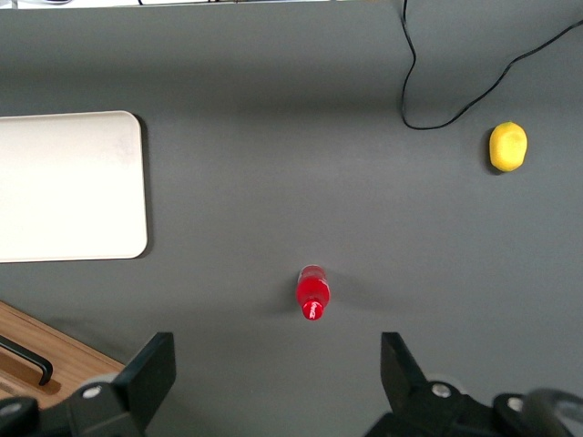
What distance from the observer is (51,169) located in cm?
64.5

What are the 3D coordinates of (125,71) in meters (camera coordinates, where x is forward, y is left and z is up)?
(0.630, 0.309, 0.267)

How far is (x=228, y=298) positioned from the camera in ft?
2.124

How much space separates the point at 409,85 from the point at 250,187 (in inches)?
13.12

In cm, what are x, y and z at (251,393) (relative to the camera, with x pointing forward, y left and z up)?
(65.7, 8.4, -33.0)

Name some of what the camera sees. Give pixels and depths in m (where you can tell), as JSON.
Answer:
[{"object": "cable", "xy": [472, 103]}, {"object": "tray", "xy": [67, 188], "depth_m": 0.646}, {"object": "lemon", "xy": [508, 147], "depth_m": 0.577}, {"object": "bottle", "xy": [312, 293], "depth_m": 0.485}]

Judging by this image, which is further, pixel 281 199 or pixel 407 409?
pixel 281 199

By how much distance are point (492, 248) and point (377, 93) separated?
1.131 feet

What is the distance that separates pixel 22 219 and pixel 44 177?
3.61 inches

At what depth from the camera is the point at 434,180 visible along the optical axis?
2.043ft

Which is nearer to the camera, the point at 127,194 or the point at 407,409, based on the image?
the point at 407,409

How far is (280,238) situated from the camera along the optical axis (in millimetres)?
638

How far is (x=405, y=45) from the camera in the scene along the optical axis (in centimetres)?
61.2

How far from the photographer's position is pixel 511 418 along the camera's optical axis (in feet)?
0.280

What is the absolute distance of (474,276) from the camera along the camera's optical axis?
630 millimetres

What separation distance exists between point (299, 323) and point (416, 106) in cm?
44.5

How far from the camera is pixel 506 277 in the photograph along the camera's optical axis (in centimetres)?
62.8

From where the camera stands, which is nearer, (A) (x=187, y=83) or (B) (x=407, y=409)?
(B) (x=407, y=409)
